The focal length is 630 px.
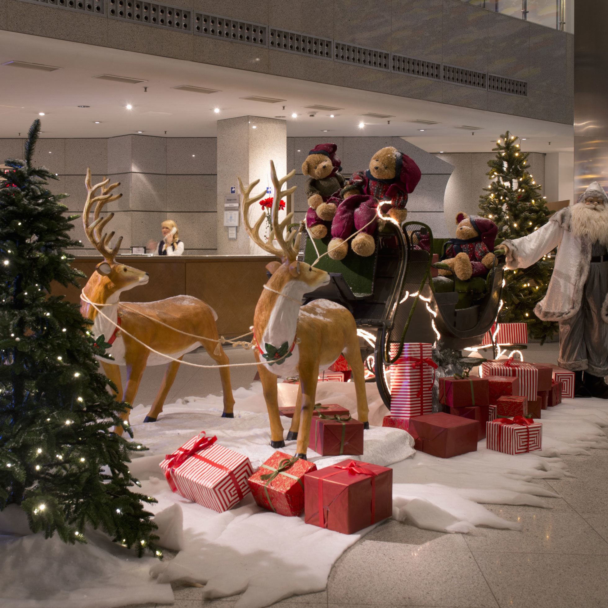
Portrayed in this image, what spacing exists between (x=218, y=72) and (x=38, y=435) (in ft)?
22.0

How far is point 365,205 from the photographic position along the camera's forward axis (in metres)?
4.24

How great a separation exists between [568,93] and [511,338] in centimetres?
799

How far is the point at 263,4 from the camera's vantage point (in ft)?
26.7

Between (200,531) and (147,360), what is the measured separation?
160 centimetres

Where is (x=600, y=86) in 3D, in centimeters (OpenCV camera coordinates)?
(326, -239, 695)

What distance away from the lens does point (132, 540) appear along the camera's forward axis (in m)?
2.34

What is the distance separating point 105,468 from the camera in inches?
127

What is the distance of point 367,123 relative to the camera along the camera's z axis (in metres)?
11.4

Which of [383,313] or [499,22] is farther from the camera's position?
[499,22]

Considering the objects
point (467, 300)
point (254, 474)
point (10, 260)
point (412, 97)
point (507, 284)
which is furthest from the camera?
point (412, 97)

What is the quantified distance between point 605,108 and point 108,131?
8.98 m

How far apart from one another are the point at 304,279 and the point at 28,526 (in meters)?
1.72

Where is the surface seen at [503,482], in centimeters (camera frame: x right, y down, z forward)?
(103, 92, 327)

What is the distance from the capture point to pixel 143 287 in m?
7.35

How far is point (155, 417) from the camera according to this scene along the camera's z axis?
14.1 ft

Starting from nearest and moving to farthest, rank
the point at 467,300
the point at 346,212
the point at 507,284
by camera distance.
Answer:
the point at 346,212 < the point at 467,300 < the point at 507,284

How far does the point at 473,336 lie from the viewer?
5059mm

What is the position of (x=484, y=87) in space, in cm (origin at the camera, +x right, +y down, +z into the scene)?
(300, -360, 1050)

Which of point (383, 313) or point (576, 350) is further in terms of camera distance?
point (576, 350)

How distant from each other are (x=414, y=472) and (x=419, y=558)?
3.11ft

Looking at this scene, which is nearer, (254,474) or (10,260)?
(10,260)

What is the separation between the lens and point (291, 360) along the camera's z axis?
339 cm
